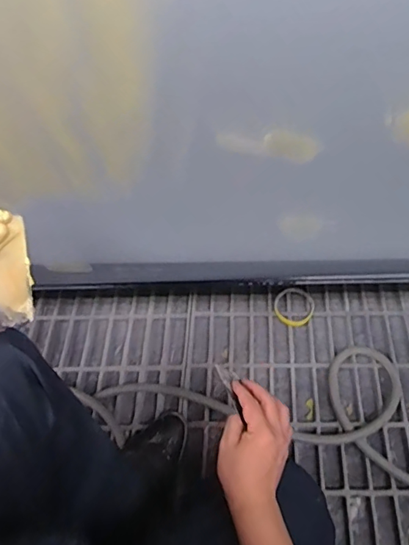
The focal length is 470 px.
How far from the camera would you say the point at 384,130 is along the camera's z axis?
1.314 ft

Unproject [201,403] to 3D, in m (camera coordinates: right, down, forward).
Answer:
(-0.002, 0.236, 0.886)

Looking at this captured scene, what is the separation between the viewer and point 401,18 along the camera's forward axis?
0.328 meters

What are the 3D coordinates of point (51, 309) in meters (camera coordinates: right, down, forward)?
(-0.310, 0.073, 1.022)

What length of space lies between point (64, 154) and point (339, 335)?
0.651 metres

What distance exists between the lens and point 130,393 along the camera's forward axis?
90.6cm

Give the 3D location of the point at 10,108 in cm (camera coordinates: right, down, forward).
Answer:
(-16.4, -14.1, 41.4)

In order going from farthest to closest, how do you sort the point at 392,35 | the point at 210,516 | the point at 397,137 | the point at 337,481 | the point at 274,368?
the point at 274,368, the point at 337,481, the point at 210,516, the point at 397,137, the point at 392,35

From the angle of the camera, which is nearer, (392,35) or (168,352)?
(392,35)

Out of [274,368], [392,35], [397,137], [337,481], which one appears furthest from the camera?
[274,368]

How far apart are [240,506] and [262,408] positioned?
10.5cm

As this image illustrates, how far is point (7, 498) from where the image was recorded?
428 mm

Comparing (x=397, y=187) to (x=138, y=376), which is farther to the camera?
(x=138, y=376)

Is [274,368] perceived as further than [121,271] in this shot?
Yes

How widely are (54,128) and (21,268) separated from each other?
132 mm

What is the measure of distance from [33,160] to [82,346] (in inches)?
23.03

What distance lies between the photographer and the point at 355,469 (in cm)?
80.4

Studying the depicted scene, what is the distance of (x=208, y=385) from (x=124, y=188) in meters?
0.521

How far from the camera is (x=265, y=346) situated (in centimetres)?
92.5

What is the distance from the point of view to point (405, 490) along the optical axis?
0.752 metres

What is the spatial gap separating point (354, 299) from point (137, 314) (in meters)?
0.447

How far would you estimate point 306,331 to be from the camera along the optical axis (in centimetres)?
94.8

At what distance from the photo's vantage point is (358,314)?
3.048ft
